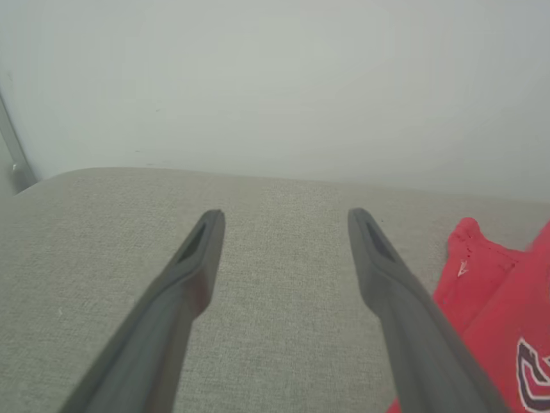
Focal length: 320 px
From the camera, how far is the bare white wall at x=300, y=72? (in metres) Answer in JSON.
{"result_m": 0.549}

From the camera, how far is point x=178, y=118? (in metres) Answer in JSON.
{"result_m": 0.632}

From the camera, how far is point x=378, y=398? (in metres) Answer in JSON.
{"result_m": 0.190}

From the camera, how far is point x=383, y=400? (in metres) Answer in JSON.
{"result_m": 0.189}

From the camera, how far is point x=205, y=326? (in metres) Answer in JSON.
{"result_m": 0.233}

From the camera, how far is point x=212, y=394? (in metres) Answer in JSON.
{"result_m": 0.194}

